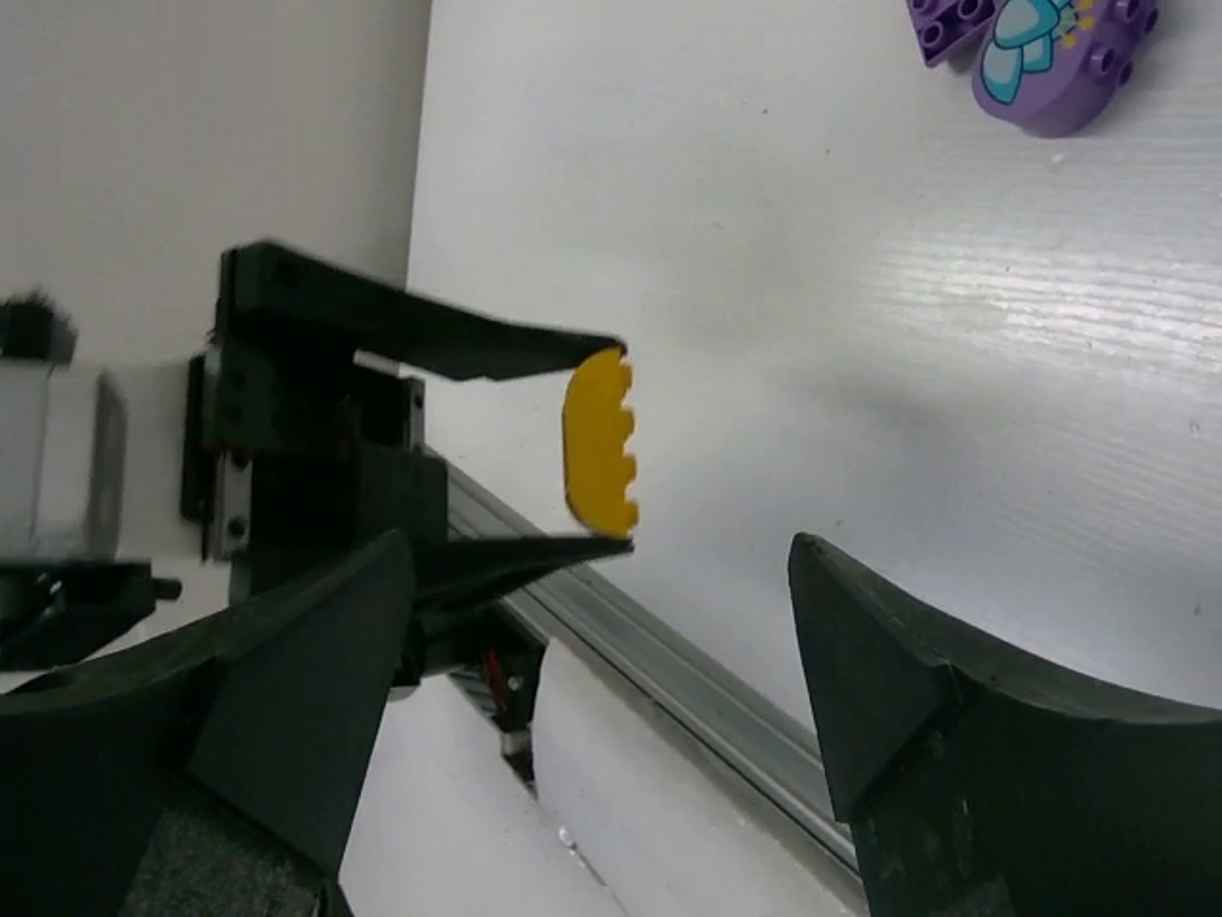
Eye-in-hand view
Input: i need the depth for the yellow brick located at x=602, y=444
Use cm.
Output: roughly 25.1 cm
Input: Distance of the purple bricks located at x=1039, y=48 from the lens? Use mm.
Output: roughly 253 mm
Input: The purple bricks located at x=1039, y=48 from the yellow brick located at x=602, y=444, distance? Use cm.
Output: roughly 20.1 cm
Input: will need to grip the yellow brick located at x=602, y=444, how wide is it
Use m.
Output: roughly 0.022 m
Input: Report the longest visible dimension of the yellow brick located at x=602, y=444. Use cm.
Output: roughly 6.1 cm
